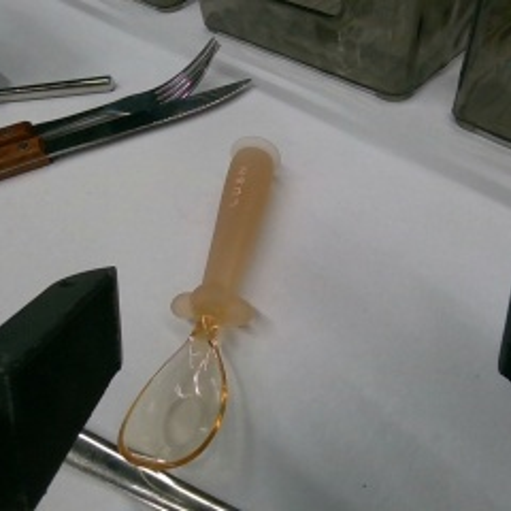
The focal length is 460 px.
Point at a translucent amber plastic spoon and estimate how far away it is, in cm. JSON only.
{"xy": [175, 416], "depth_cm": 13.6}
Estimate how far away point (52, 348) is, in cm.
6.6
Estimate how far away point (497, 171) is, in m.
0.18
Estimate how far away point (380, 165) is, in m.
0.20
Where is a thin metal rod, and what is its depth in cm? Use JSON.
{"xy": [99, 84], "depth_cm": 26.1}
